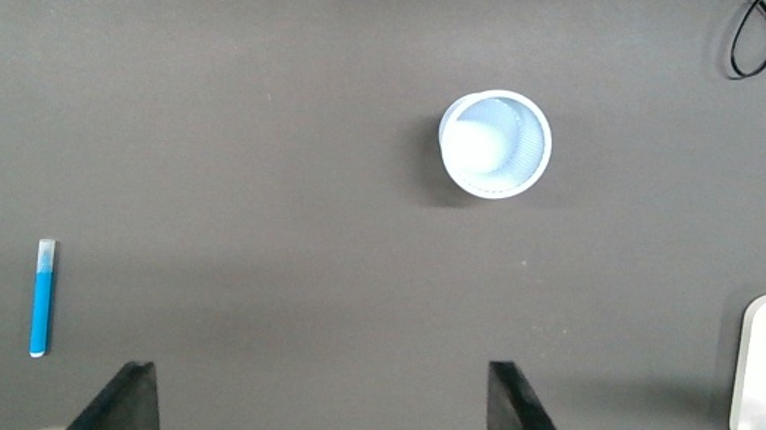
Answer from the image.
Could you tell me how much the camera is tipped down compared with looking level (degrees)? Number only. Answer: 79
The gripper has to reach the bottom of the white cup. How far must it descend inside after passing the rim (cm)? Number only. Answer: 9.8
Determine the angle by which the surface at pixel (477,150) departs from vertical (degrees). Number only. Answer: 88
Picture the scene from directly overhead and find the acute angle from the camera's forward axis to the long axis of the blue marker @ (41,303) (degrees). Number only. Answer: 7
